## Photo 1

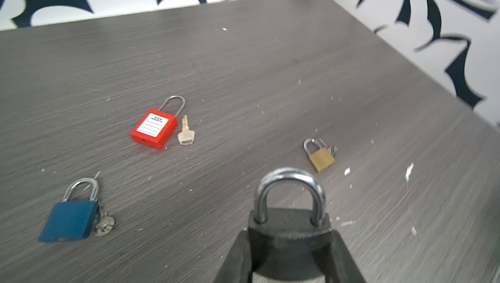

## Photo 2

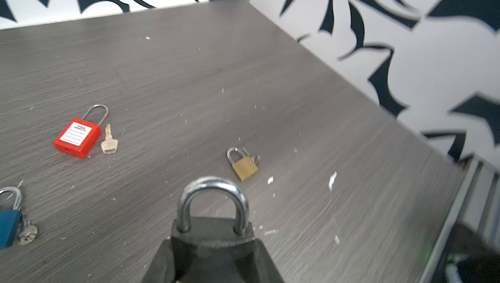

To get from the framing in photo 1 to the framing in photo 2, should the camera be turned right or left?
right
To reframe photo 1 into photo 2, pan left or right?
right
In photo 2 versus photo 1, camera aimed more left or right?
right
